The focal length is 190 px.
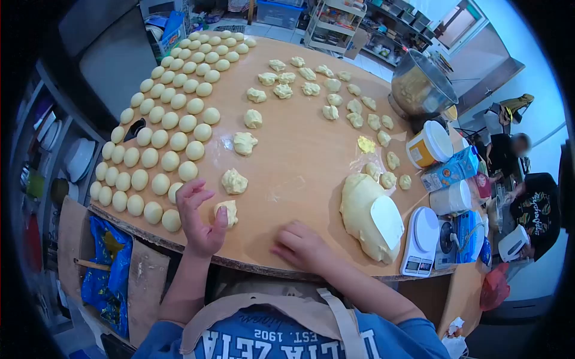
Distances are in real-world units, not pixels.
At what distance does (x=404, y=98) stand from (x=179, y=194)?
662mm

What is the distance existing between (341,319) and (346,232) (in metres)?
0.218

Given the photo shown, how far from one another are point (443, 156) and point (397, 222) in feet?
0.871

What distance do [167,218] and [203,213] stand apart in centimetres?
7.7

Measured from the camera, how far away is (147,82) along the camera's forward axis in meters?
0.349

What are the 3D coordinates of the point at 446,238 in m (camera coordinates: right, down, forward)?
(0.514, 0.173, 0.431)

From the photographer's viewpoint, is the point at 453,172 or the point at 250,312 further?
the point at 453,172

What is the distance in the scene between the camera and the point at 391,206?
1.183 feet

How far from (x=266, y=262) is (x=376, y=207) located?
0.239m

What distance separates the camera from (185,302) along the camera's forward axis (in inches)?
9.51

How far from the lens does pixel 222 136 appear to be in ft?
1.233

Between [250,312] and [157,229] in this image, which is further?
[157,229]

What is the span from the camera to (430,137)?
396 mm

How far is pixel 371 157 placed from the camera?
456 mm

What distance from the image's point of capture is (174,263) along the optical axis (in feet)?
0.926

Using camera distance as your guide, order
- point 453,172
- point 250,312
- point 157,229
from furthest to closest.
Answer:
point 453,172 > point 157,229 > point 250,312

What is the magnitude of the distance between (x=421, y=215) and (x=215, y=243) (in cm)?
49.3

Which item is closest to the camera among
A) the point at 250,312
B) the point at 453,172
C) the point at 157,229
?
the point at 250,312

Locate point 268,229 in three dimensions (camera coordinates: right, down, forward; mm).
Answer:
(-44, 81, 343)

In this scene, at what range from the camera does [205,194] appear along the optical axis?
22.2 centimetres

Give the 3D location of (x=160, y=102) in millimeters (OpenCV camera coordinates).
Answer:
(-348, -222, 358)

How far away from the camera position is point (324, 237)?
14.48 inches
